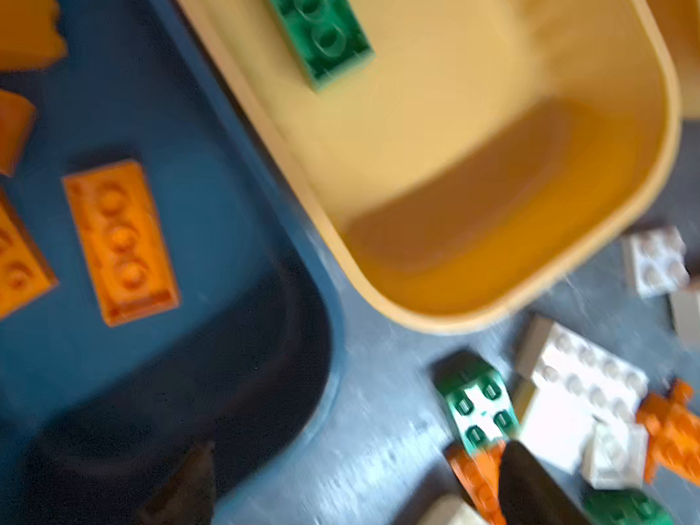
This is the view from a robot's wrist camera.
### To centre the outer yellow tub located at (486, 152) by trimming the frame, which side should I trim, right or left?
left

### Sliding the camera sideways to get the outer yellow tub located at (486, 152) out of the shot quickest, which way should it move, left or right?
left

